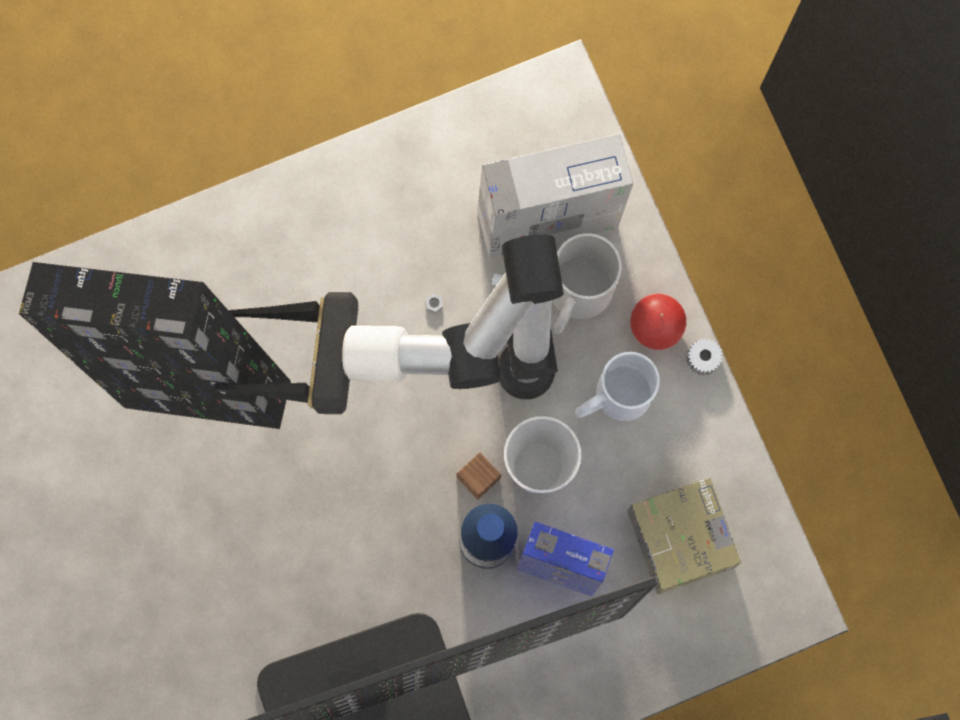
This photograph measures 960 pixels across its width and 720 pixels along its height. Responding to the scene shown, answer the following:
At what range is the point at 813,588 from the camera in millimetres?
2775

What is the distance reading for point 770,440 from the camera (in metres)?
3.463

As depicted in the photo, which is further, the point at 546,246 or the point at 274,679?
the point at 274,679

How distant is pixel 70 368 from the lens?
110.21 inches

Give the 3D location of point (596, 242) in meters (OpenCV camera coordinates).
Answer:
(0.135, -0.136, 2.755)

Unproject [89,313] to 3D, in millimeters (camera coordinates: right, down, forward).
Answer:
(-378, -45, 2302)

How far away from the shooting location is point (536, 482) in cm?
278.5

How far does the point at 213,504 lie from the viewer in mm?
2773

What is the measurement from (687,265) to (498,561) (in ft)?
3.039

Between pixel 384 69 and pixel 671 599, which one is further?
pixel 384 69

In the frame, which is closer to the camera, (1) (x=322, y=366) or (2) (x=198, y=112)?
(1) (x=322, y=366)

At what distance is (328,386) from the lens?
2.369 meters

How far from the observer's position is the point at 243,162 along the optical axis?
3520 mm

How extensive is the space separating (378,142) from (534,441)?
411 millimetres

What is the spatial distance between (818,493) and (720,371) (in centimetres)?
68.6

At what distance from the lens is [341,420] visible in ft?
9.175

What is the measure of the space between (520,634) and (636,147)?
4.515ft

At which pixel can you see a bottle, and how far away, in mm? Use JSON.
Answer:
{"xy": [488, 536], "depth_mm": 2638}

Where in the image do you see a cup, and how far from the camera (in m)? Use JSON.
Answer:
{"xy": [542, 454], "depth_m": 2.792}
